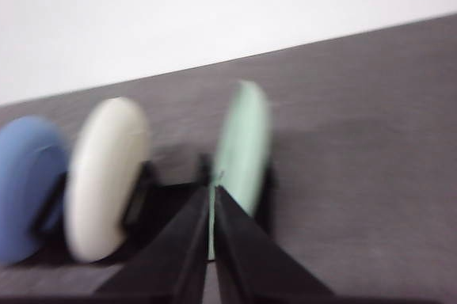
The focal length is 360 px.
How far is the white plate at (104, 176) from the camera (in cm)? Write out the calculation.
Physical size ≈ 18.8 cm
Edges: (79, 259), (127, 98)
Size in pixels = √((127 - 79)² + (259 - 98)²) = 168 px
Distance from the camera = focal length · physical size / size in pixels = 360 · 18.8 / 168 = 40.3 cm
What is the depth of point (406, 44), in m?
0.621
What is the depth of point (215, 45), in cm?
78.3
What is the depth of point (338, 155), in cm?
48.2
